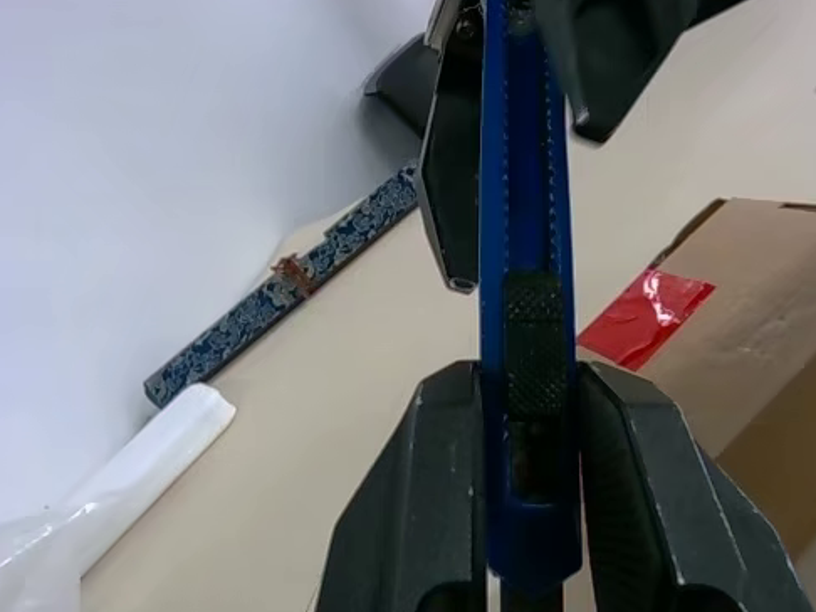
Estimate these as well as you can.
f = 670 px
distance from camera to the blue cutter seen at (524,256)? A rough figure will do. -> 10cm
